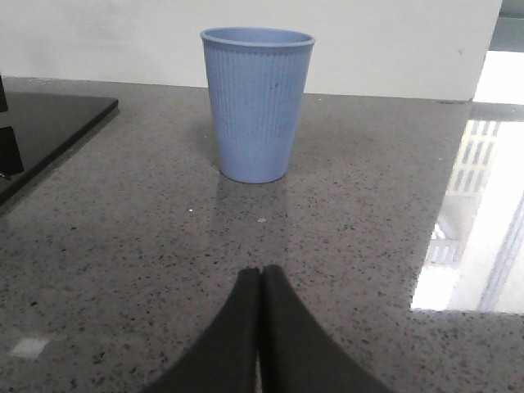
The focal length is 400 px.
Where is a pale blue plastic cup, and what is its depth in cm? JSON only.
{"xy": [257, 65], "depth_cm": 25.5}
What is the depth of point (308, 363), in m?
0.068
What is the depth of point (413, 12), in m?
0.515
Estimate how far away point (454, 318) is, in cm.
20.7
